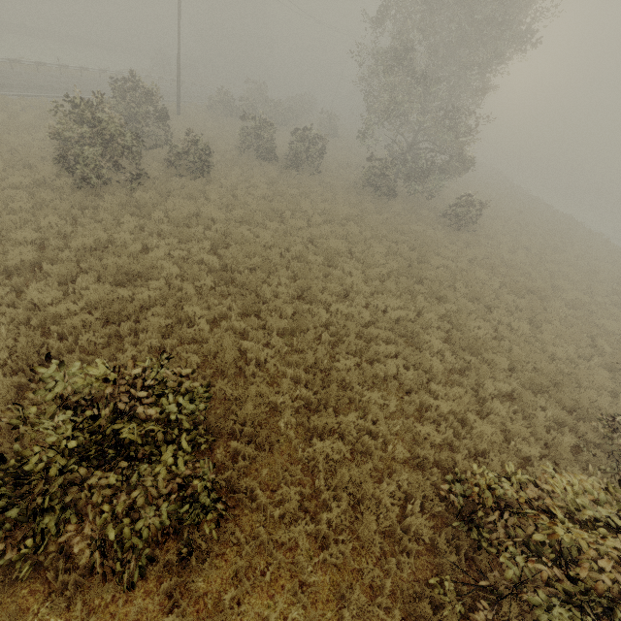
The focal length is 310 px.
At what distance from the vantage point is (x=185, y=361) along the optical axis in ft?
13.3

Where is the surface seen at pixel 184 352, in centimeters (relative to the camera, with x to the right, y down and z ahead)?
(-282, 95, 696)

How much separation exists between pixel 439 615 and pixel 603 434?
7.20 meters

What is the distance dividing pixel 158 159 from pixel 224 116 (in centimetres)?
1911

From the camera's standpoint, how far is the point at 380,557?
5.23m

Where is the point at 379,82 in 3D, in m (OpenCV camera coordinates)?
(5.10, -16.74, 22.84)

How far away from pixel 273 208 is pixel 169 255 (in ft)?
22.6

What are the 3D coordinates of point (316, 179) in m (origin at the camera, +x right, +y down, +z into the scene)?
(0.43, -8.96, 21.17)

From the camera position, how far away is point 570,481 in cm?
450

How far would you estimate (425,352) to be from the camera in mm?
9297

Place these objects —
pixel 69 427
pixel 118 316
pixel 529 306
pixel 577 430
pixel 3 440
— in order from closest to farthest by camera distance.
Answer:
pixel 69 427 → pixel 3 440 → pixel 118 316 → pixel 577 430 → pixel 529 306

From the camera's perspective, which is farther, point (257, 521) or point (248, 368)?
point (248, 368)

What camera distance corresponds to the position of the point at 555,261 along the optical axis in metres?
18.9

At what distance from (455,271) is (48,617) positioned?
1554 centimetres

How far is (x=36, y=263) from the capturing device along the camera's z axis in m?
8.75

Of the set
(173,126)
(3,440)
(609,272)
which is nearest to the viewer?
(3,440)

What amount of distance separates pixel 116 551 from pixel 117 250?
7.78 m

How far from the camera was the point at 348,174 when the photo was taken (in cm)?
2417

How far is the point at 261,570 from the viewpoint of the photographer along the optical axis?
187 inches

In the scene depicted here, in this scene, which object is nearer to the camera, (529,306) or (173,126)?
(529,306)

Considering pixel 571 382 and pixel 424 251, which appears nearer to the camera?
pixel 571 382

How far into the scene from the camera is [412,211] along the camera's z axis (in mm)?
20312
